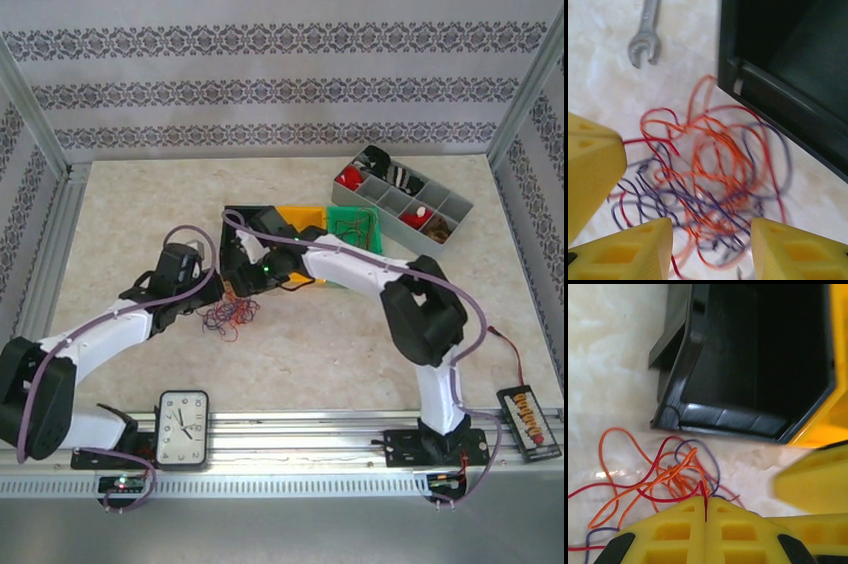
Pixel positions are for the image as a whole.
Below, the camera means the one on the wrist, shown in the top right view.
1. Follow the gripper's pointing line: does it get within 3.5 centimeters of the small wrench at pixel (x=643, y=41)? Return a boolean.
false
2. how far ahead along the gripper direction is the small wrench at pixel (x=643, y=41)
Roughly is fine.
14 centimeters
